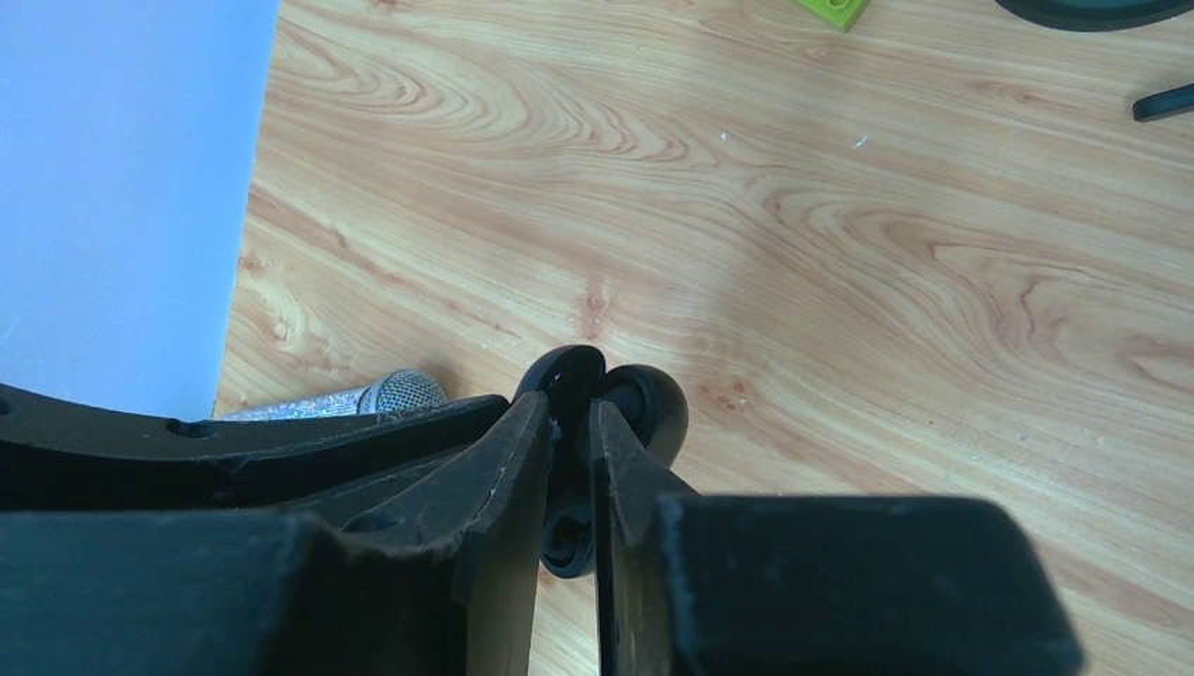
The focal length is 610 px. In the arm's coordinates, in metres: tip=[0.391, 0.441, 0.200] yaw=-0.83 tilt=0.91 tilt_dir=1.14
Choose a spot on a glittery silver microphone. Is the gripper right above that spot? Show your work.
Glittery silver microphone: at (409, 390)
Where the gripper would land: (577, 404)
Offset right in the image: about -0.197 m
Offset up in the image: about -0.030 m (measured parallel to the ground, though from here the point appears above the landing spot)
Image right, in the arm's axes = (cos(yaw), sin(yaw)) = (cos(-0.83), sin(-0.83)) = (0.675, -0.738)
Image up, in the arm's axes = (-sin(yaw), cos(yaw)) = (0.738, 0.675)
Move = offset right * image right + offset up * image up = -0.197 * (0.675, -0.738) + (-0.030) * (0.738, 0.675) = (-0.155, 0.125) m
Target = tip + move = (0.391, 0.441) + (-0.155, 0.125) = (0.236, 0.566) m
Distance to move = sqrt((-0.155)^2 + 0.125^2) = 0.199 m
Lined up (within 0.02 m)? 0.199 >= 0.02, so no
